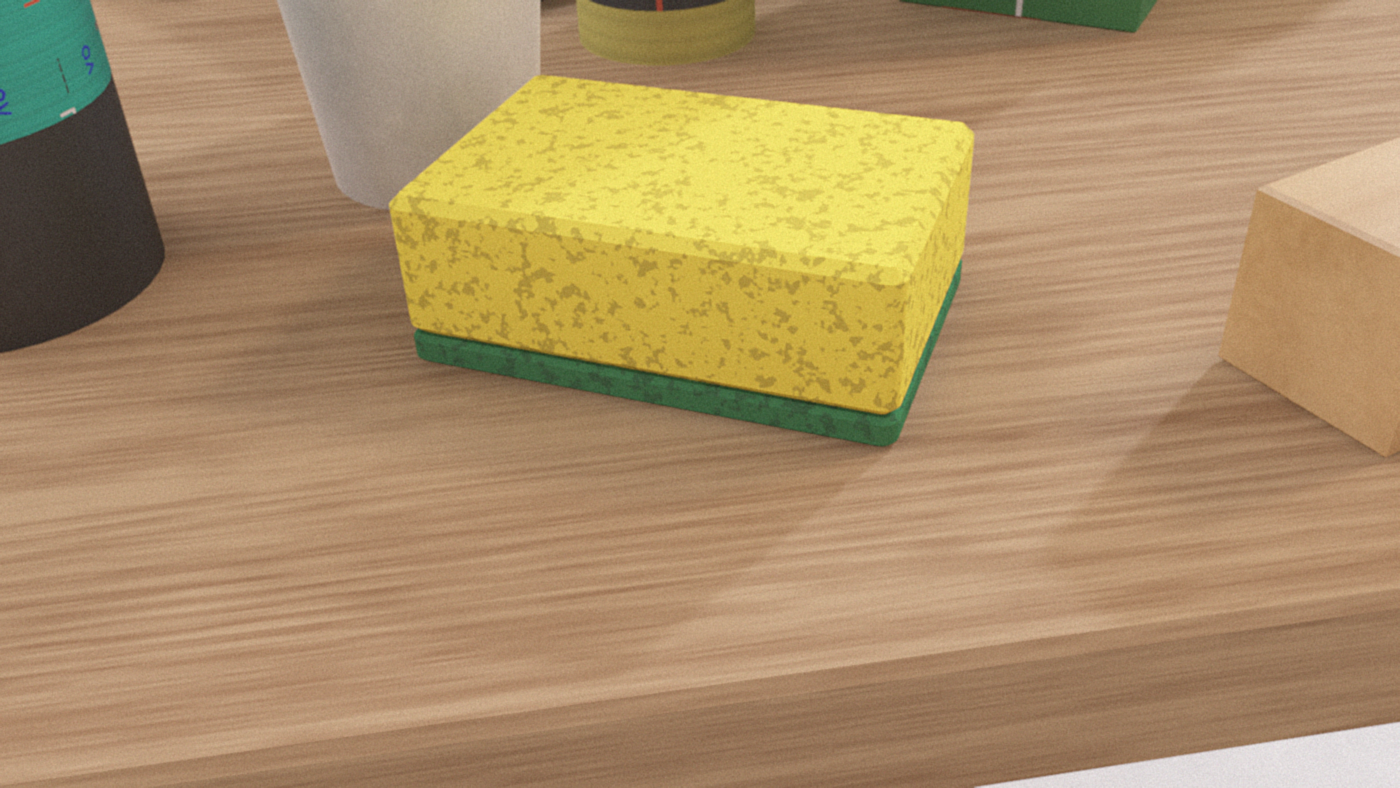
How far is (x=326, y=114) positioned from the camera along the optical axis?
288mm

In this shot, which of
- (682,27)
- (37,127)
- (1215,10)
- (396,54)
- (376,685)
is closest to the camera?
(376,685)

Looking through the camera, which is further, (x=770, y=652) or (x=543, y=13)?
(x=543, y=13)

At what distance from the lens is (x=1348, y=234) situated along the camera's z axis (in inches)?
8.11

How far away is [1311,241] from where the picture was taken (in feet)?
0.697

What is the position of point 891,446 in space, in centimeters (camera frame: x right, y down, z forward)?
(3.2, 0.9, 22.1)

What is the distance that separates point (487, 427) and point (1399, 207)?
0.153 metres

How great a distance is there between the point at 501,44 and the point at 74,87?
0.273ft

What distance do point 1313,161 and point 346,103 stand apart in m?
0.215

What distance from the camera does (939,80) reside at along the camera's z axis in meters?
0.346

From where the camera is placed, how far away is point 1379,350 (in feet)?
0.681

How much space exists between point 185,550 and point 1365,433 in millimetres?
188

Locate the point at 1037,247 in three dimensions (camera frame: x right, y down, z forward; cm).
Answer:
(6.9, -3.0, 27.3)

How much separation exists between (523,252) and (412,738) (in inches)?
3.32

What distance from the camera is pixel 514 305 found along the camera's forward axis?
23.0 cm

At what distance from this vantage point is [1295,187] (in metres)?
0.217

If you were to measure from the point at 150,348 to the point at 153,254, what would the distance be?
0.030 m

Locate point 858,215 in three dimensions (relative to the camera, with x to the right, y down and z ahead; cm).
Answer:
(2.6, -2.9, 21.6)

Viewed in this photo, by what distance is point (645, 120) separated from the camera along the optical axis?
0.249 m

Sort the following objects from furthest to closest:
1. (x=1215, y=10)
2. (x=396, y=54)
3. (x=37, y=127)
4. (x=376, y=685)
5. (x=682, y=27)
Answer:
(x=1215, y=10) > (x=682, y=27) > (x=396, y=54) > (x=37, y=127) > (x=376, y=685)

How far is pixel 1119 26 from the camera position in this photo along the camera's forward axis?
0.369 meters

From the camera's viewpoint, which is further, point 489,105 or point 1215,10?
point 1215,10
